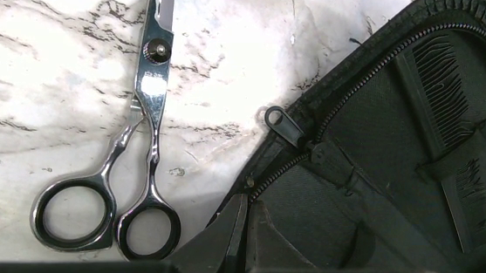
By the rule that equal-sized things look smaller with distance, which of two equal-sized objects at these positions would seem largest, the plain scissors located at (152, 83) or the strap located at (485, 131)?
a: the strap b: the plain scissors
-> b: the plain scissors
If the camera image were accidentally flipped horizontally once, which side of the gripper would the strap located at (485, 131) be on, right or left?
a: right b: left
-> b: left
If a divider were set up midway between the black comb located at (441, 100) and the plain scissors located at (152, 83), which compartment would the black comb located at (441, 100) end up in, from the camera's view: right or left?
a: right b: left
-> a: right
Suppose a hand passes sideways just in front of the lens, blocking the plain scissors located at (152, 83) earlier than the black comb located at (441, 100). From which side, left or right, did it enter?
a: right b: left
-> b: left
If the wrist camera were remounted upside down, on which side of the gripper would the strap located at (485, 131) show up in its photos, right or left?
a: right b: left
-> b: left
